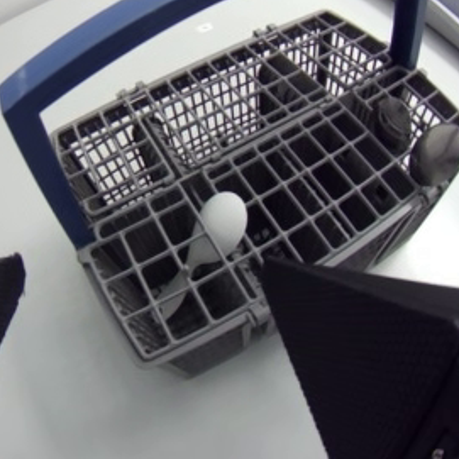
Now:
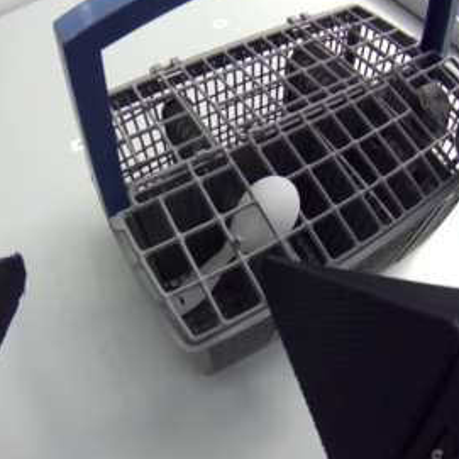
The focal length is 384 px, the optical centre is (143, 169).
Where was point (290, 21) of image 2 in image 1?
[256, 34]
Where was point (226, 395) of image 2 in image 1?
[210, 397]
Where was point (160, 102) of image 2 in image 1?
[127, 126]
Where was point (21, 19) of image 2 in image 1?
[9, 32]
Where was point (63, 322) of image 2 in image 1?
[57, 331]
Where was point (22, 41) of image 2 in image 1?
[12, 55]
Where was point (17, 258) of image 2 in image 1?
on the gripper
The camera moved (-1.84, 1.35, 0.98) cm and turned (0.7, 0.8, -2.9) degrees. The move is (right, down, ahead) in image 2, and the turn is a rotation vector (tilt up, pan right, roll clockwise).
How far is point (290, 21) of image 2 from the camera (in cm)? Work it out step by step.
Same point in image 1: (256, 34)
Lens distortion: too large to triangulate
Depth by eye ≈ 23.1 cm
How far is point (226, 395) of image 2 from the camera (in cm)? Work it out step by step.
Same point in image 1: (210, 397)
Lens distortion: too large to triangulate
Depth by eye ≈ 20.8 cm
